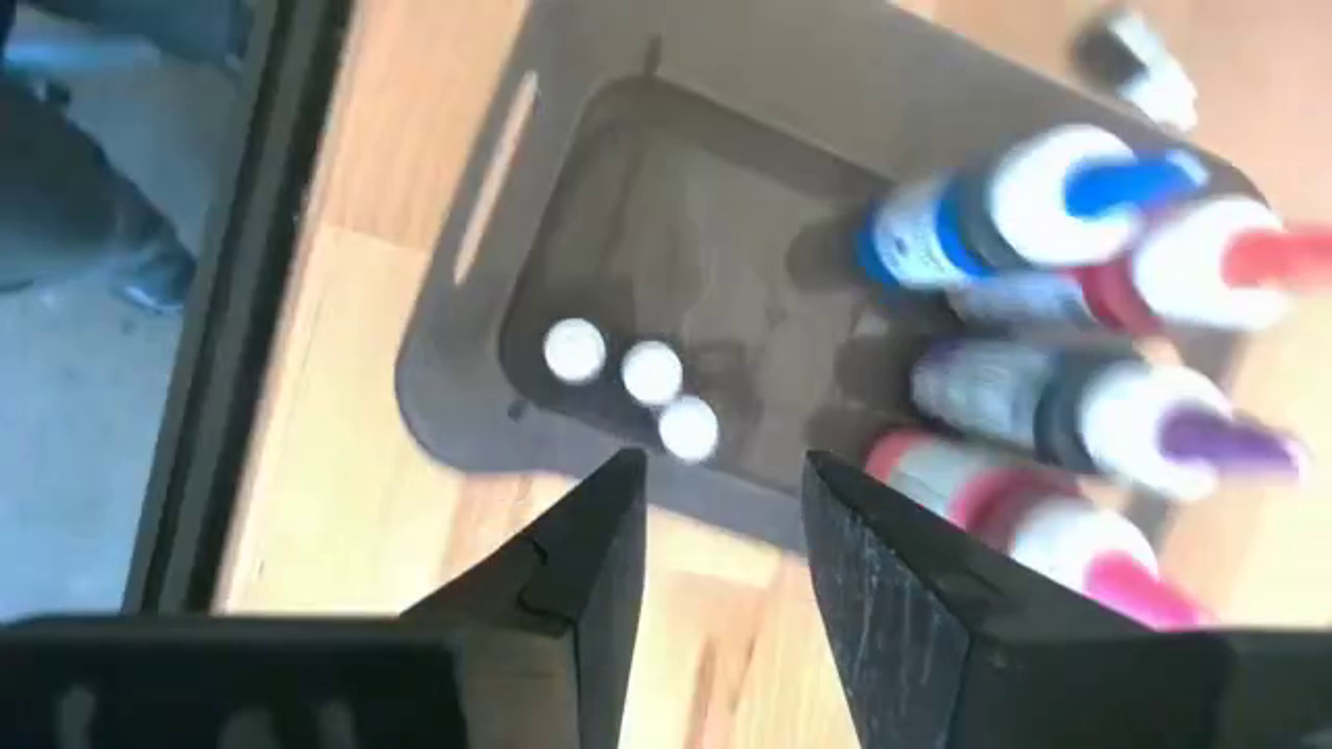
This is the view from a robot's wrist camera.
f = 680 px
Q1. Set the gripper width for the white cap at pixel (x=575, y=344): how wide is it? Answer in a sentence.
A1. The width of the white cap at pixel (x=575, y=344) is 1.9 cm.

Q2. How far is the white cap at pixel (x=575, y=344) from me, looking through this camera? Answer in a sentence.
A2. The distance between the lens and the white cap at pixel (x=575, y=344) is 20.7 cm.

